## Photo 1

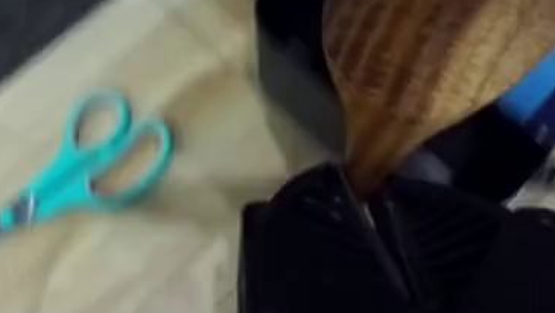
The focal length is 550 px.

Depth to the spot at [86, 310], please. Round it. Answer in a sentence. It's roughly 14 in from the lens.
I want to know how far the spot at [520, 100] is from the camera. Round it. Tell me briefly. 12 in.
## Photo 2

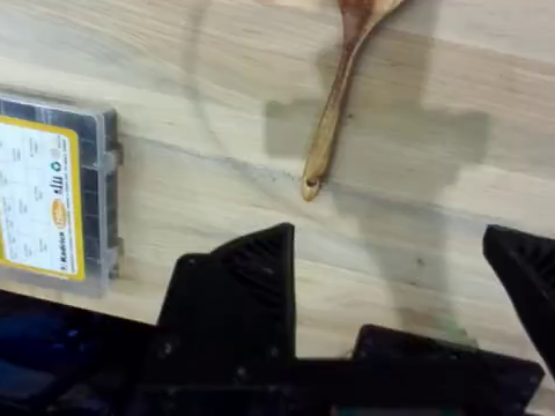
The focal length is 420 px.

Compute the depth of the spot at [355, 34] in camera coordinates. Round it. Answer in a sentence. That's 13 in.
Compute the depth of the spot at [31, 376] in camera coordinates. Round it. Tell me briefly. 43 in.
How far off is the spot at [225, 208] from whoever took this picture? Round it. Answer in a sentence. It's 17 in away.
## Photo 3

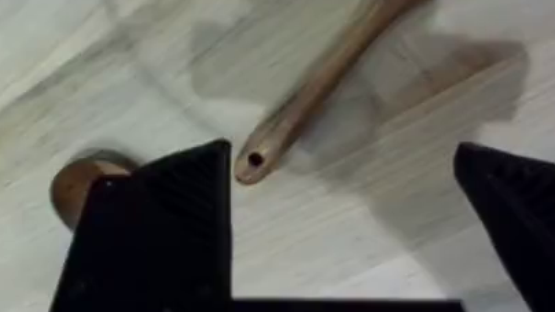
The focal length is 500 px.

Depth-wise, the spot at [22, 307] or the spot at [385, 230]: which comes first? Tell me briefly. the spot at [385, 230]
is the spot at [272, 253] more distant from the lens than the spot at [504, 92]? yes
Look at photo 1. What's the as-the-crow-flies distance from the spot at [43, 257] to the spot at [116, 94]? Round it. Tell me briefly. Close to 5 in.
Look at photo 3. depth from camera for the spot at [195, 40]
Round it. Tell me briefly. 12 in.
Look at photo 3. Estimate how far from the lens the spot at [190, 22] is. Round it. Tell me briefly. Looks like 12 in.
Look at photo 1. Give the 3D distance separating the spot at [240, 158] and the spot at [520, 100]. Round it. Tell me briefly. Estimated: 7 in.
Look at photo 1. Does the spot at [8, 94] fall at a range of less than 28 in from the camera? yes
